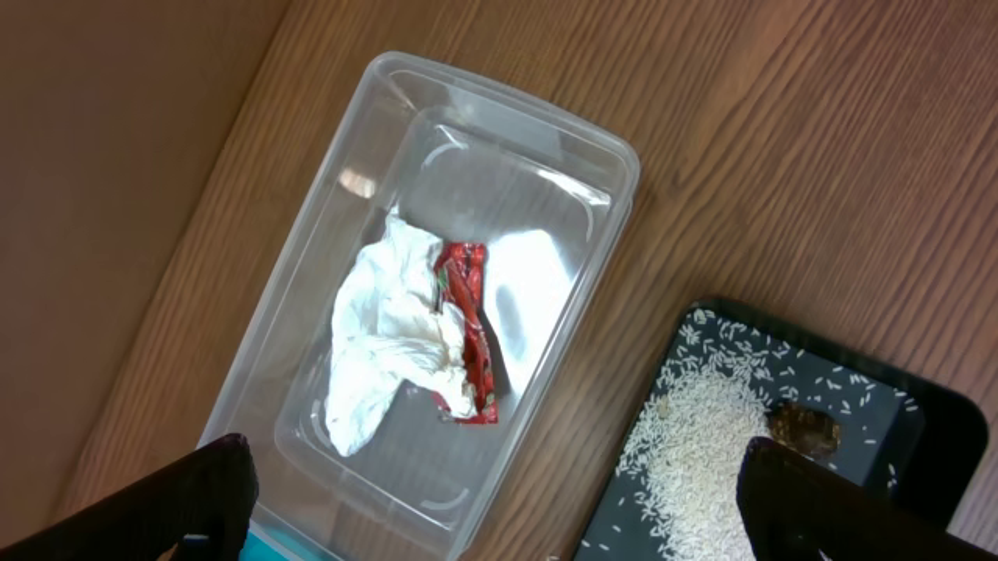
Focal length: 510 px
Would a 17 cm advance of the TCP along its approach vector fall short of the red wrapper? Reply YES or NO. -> YES.
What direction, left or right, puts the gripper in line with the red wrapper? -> Left.
